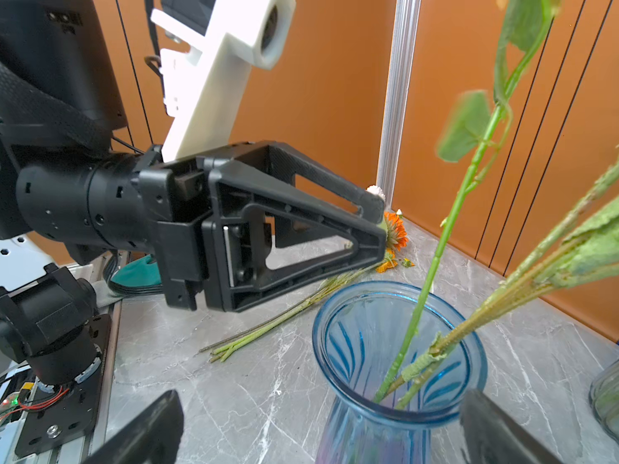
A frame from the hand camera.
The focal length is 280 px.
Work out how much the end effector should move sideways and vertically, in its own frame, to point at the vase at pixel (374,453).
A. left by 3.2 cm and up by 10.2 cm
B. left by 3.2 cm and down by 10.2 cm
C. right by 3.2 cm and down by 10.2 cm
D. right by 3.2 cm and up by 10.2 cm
C.
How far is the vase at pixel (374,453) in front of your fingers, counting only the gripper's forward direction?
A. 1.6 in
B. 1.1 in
A.
